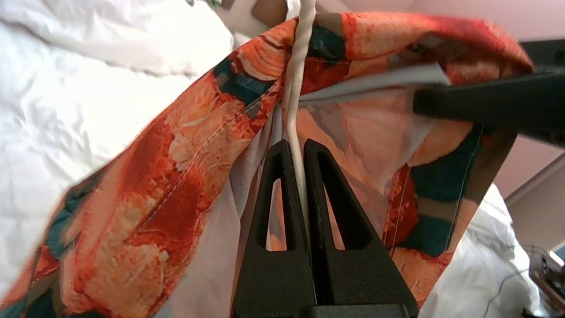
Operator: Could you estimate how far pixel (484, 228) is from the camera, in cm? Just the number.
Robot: 135.6
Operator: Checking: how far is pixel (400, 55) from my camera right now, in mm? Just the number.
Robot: 124
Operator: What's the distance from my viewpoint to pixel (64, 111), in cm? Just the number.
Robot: 57.6
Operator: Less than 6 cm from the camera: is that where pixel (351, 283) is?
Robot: Nope
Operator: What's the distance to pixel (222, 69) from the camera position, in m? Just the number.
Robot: 0.121
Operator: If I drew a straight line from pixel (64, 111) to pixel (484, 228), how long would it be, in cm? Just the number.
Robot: 149.0
